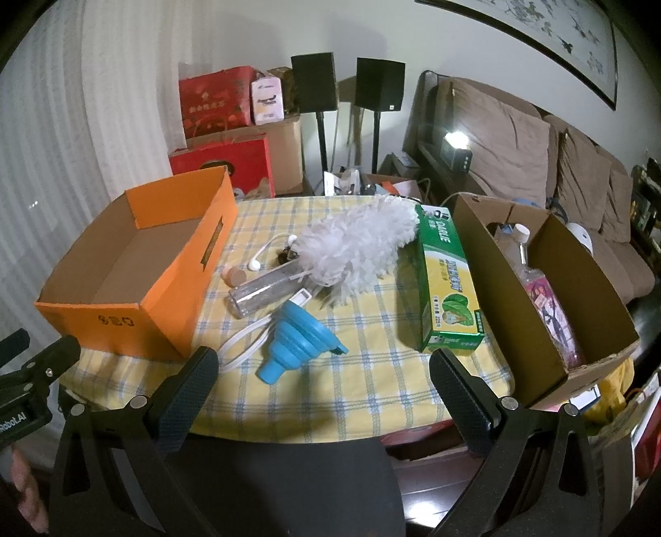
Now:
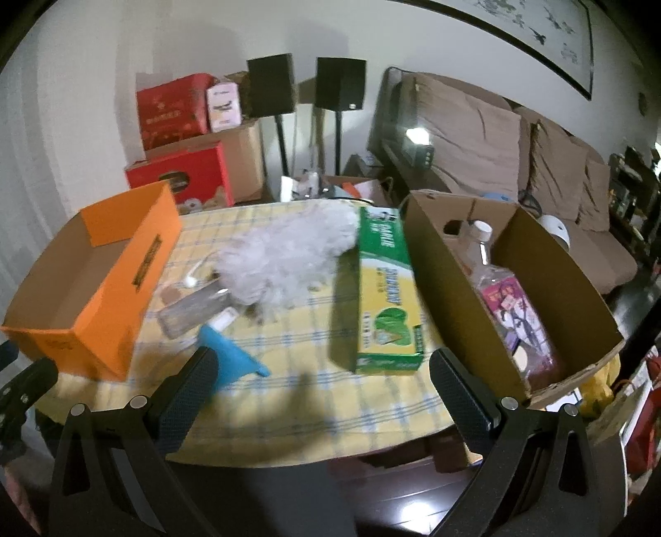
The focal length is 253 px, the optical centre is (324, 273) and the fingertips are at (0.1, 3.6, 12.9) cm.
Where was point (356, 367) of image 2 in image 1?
[426, 345]
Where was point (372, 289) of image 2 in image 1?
[437, 277]
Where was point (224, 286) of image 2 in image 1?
[302, 268]
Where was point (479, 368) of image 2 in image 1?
[520, 352]
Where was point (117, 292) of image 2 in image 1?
[188, 269]
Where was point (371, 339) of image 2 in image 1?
[441, 319]
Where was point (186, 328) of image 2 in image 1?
[255, 308]
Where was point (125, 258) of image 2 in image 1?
[196, 237]
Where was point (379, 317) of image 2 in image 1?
[446, 301]
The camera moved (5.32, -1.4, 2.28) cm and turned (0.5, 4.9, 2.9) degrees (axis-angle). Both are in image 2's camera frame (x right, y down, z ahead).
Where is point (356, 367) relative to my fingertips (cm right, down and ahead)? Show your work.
Same point in image 1: (426, 345)
Lens distortion: too large to triangulate
Estimated depth ≈ 20.3 cm
Right of the camera ≈ 2.7 cm
Down from the camera ≈ 8.0 cm
From the fingertips = (right, down, depth) − fingertips = (2.7, 8.0, 20.3) − (0.1, 3.6, 12.9) = (2.6, 4.4, 7.4) cm
Would closing now pinch that exact spot? no
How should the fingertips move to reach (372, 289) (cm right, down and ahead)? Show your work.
Same point in image 1: (437, 277)
Lens distortion: too large to triangulate
Estimated depth ≈ 23.4 cm
Right of the camera = (x − centre x) × depth / focal length = (372 − 324) × 23.4 / 253 = 4.4 cm
Down from the camera = (y − centre y) × depth / focal length = (289 − 273) × 23.4 / 253 = 1.5 cm
From the fingertips = (right, down, depth) − fingertips = (4.4, 1.5, 23.4) − (0.1, 3.6, 12.9) = (4.3, -2.1, 10.5) cm
Would closing now pinch that exact spot? no
